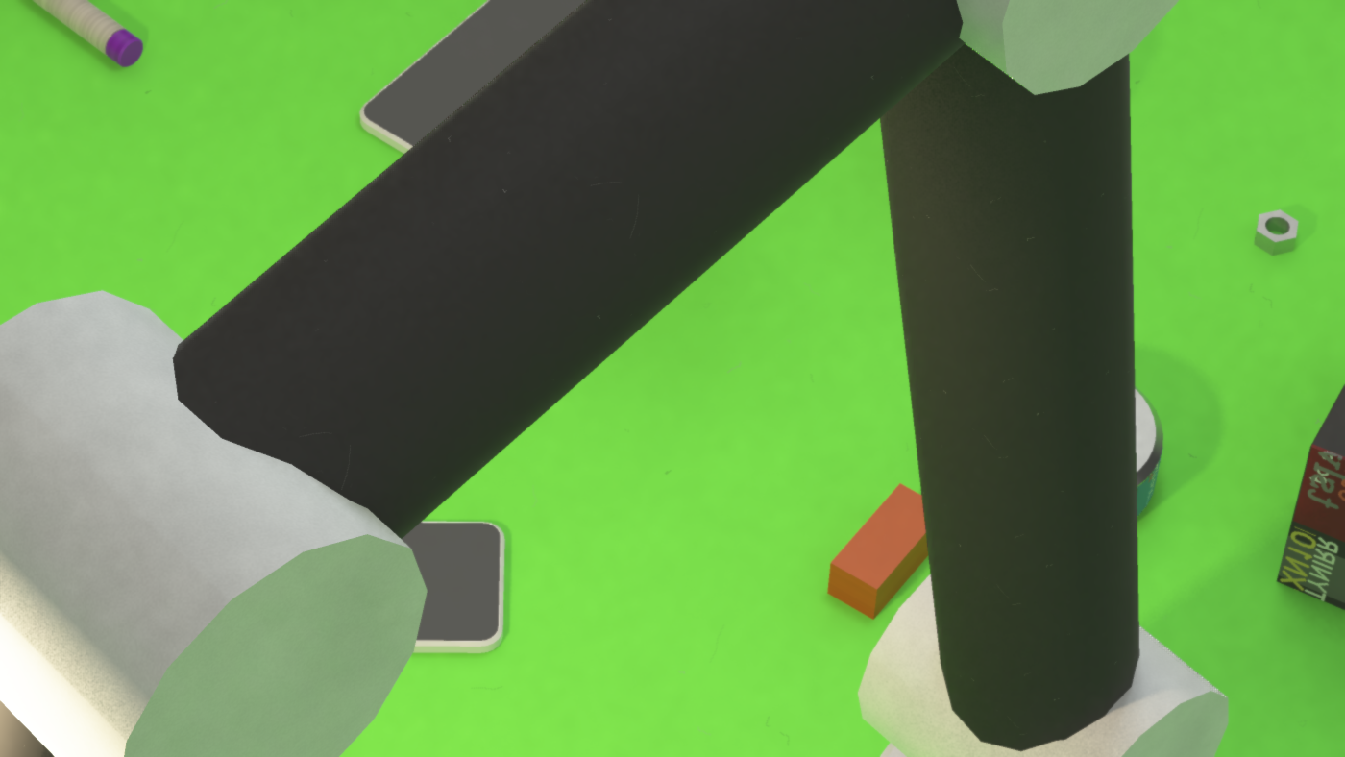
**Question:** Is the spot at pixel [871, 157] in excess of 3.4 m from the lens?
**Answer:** No.

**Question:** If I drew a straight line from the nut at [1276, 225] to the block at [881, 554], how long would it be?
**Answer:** 0.30 m.

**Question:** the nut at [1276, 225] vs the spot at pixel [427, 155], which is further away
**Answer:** The nut at [1276, 225].

